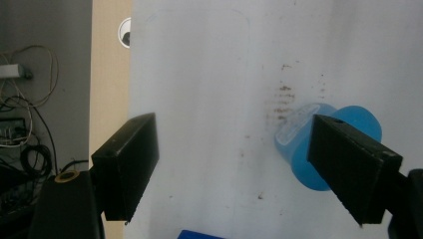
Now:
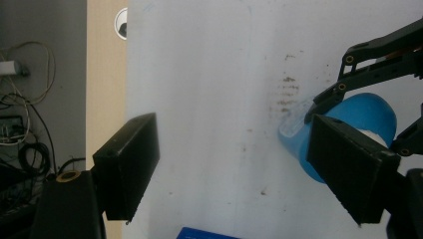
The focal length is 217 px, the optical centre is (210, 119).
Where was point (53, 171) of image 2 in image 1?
[54, 173]
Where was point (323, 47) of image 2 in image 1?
[318, 57]
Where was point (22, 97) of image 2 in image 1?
[25, 99]
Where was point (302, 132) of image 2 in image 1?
[296, 140]
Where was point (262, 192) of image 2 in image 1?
[259, 197]
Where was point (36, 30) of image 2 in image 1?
[40, 34]
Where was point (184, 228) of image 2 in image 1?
[183, 231]
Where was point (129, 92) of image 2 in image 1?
[131, 98]
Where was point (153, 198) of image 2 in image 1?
[153, 201]
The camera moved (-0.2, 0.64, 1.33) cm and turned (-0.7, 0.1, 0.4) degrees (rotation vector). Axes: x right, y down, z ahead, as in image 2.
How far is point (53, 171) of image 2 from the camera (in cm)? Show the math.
In image 1: (54, 173)
Lens distortion: small
Corrected for the turn = (54, 173) rotated by (0.7, -0.1, -0.4) degrees = (54, 171)
Shift in x = 54 − 53 = 1 px, too small to triangulate
Depth by eye ≈ 122.2 cm
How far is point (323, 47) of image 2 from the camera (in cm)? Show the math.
In image 1: (318, 57)
Lens distortion: small
Corrected for the turn = (318, 57) rotated by (0.7, -0.1, -0.4) degrees = (317, 53)
Shift in x = 317 − 323 = -6 px, too small to triangulate
Depth by eye ≈ 30.4 cm
